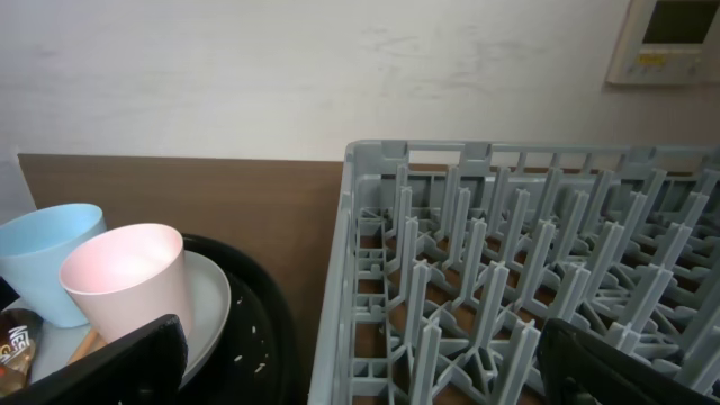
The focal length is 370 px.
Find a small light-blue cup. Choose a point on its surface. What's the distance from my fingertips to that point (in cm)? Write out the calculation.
Where the fingertips would meet: at (356, 335), depth ≈ 9.5 cm
Small light-blue cup: at (41, 235), depth ≈ 30.2 cm
Forward = object depth − fingertip depth = 30.2 − 9.5 = 20.7 cm
Right of the fingertips ≈ -26.4 cm
Down from the fingertips ≈ -0.6 cm
Total distance = √(forward² + right² + down²) = √(20.7² + (-26.4)² + (-0.6)²) = 33.6 cm
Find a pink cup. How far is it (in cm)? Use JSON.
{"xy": [143, 293], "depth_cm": 23.1}
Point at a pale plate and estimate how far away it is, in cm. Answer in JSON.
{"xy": [61, 341], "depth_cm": 28.7}
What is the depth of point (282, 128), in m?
0.610
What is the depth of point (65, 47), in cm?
57.0
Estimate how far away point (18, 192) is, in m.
0.407
